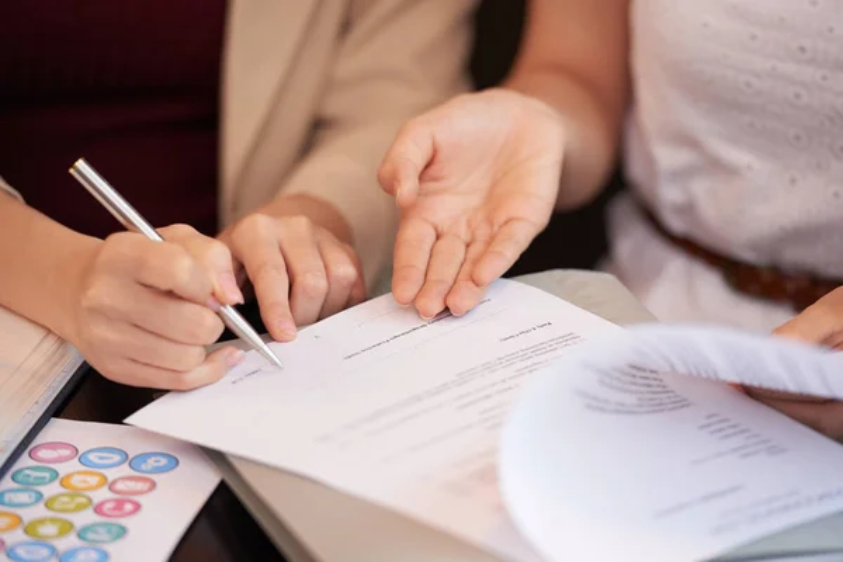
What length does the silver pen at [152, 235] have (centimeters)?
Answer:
13.0 cm
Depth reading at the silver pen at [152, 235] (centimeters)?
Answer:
63.4 cm
